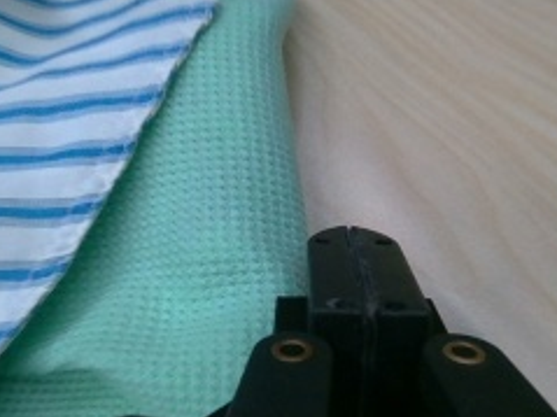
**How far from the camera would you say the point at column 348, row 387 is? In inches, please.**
I'd say 2.9in.

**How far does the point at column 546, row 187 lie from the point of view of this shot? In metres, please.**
Estimated at 0.144m.

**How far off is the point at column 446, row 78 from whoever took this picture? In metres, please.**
Looks like 0.167m.

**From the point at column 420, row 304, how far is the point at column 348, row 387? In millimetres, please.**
16mm

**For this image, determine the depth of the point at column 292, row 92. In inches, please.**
6.7in, roughly.

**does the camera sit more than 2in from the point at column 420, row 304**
yes

